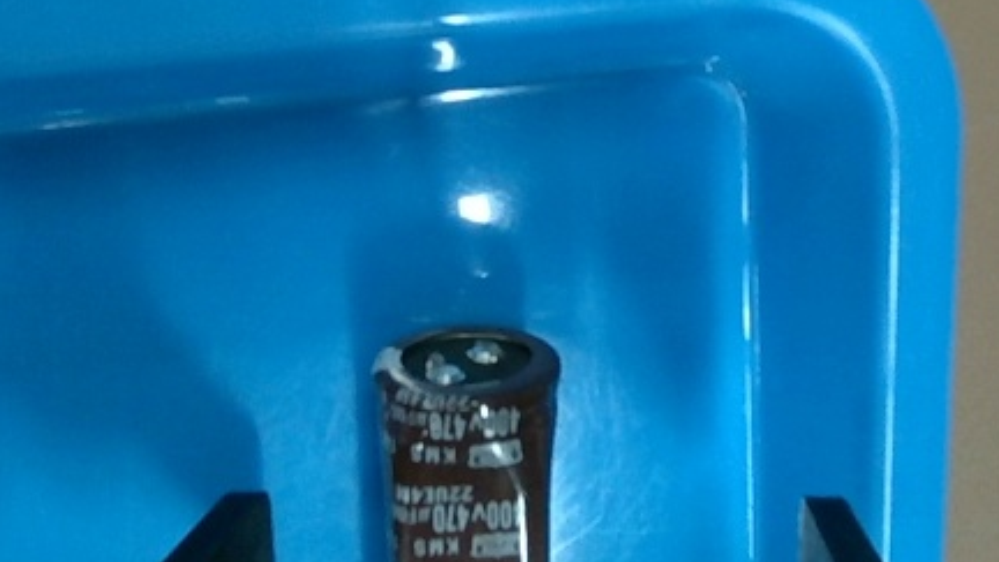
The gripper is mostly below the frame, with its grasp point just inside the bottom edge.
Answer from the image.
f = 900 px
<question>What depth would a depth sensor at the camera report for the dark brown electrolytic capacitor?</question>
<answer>5.4 inches</answer>
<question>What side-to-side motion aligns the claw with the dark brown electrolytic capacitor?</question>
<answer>Left by 0.4 inches</answer>
